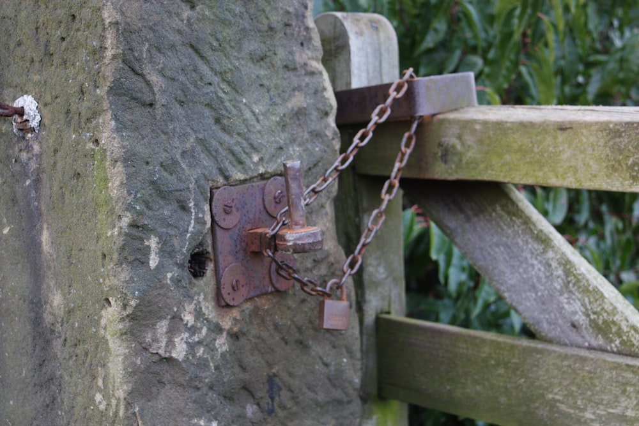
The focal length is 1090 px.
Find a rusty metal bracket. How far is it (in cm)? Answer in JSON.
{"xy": [257, 238], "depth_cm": 109.2}
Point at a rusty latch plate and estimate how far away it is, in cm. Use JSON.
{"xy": [411, 100], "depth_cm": 119.9}
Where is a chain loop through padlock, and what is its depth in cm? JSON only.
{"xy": [375, 216], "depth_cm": 115.0}
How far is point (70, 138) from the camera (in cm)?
100.7
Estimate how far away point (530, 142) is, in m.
1.133
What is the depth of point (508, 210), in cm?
121.8
